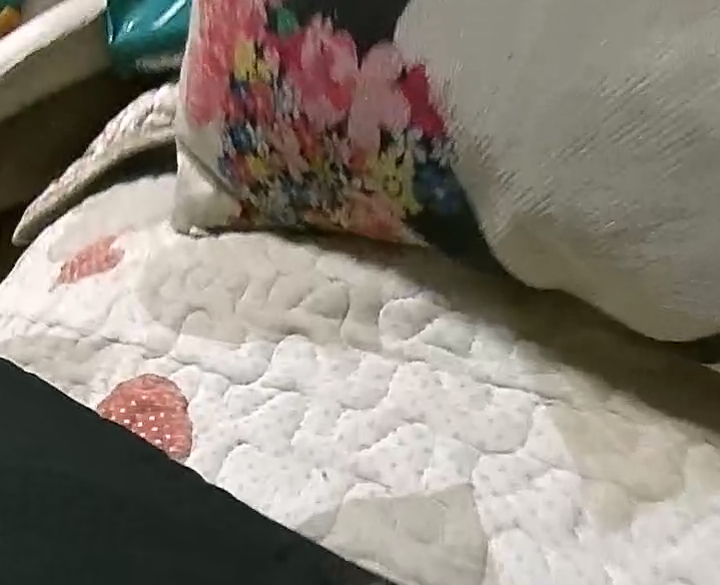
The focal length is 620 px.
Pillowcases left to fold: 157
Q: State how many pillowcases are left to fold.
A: 157 pillowcases
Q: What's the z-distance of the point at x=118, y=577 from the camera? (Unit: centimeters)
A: It's roughly 16.4 cm from the lens.
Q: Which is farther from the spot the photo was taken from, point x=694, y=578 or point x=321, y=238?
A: Probably point x=321, y=238.
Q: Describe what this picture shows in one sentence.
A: A floral pillow and a plain whitish pillow rest on a pale quilt with stitched patterns and reddish patches, with something black across the lower left corner.
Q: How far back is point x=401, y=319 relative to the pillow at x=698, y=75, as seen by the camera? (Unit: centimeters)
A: 9.4 cm farther.
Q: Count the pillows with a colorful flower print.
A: One
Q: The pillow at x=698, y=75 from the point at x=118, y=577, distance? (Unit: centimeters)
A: They're about 20.3 cm apart.
